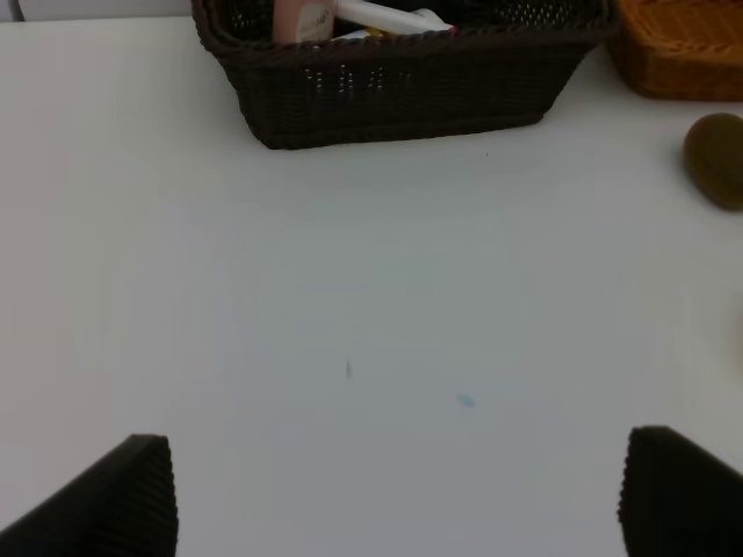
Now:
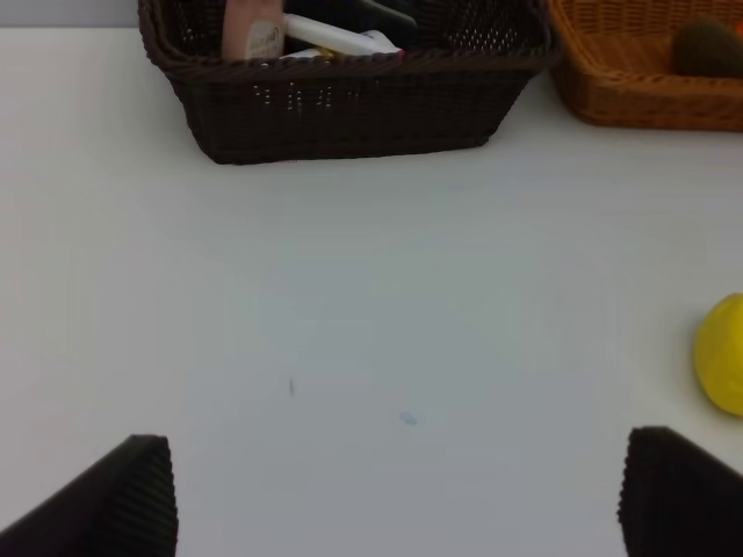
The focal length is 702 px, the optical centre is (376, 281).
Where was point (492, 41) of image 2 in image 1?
[546, 15]
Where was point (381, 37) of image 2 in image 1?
[431, 15]
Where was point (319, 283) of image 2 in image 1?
[373, 266]
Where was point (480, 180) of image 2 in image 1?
[534, 158]
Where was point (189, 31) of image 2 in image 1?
[240, 17]
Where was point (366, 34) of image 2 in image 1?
[416, 12]
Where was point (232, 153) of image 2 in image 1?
[284, 138]
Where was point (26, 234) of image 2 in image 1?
[88, 222]
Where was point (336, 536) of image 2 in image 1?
[395, 517]
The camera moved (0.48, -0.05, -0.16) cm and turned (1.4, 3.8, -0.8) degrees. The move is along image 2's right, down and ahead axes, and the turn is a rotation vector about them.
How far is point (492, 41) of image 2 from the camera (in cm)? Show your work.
Match in image 1: (546, 15)
Lens distortion: small
Without the rotation = (546, 15) rotated by (-1.4, -3.8, 0.8) degrees = (500, 40)
Disparity in x = 500 - 492 = 8 px, too small to triangulate
Depth ≈ 58.9 cm
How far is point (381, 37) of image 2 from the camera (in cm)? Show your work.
Match in image 1: (431, 15)
Lens distortion: small
Without the rotation = (431, 15) rotated by (-1.4, -3.8, 0.8) degrees = (388, 36)
Disparity in x = 388 - 381 = 7 px, too small to triangulate
Depth ≈ 56.5 cm
